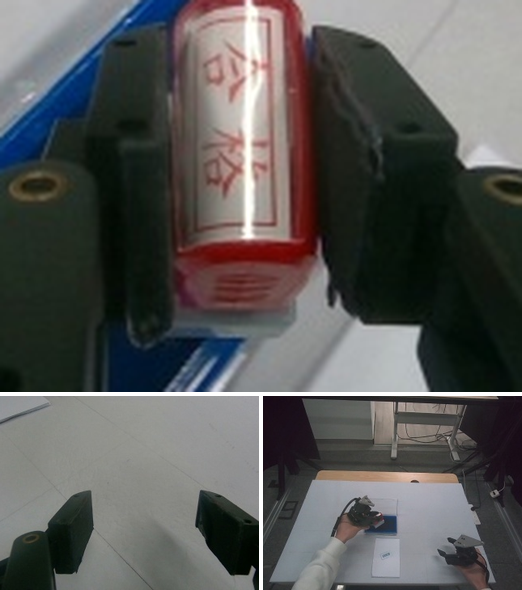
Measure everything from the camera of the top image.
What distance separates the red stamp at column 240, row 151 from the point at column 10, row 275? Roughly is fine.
Roughly 43mm.
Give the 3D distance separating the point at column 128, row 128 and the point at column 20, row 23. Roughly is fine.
Roughly 141mm.
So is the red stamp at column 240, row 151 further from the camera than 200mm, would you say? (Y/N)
N.
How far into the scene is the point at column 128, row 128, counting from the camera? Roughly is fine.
Roughly 86mm.
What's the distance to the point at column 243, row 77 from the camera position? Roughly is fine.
Roughly 102mm.
